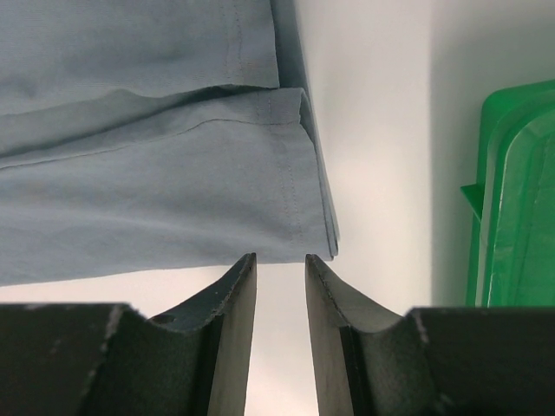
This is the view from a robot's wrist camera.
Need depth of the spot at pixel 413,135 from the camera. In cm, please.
18.2 centimeters from the camera.
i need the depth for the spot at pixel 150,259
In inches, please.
I'd estimate 10.1 inches.
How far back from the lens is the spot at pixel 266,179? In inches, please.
Its depth is about 8.0 inches.
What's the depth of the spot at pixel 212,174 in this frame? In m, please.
Looks like 0.206 meters.
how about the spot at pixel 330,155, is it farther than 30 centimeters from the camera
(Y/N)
N
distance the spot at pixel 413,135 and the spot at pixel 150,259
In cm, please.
Looks like 20.2 centimeters.
